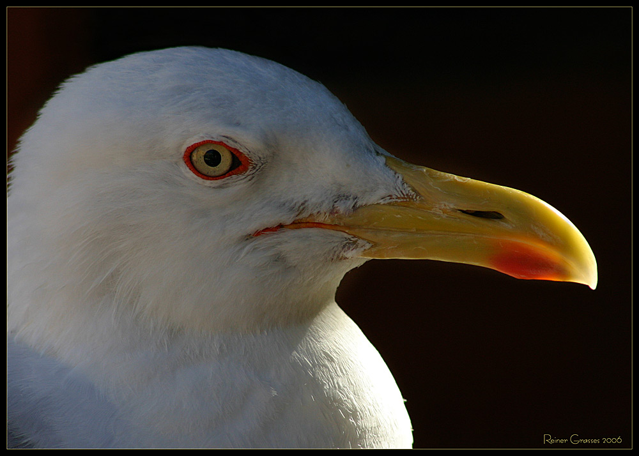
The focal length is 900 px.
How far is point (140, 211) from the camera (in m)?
0.196
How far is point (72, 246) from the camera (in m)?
0.199
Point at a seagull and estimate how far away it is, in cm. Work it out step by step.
Pixel: (226, 257)
Edge pixels: (11, 279), (570, 225)
Apparent size = √((570 − 11)² + (279 − 225)²) = 562 px
True size ≈ 12.6 cm
Depth = focal length × true size ÷ apparent size = 900 × 12.6 ÷ 562 = 20.2 cm
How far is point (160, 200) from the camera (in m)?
0.196
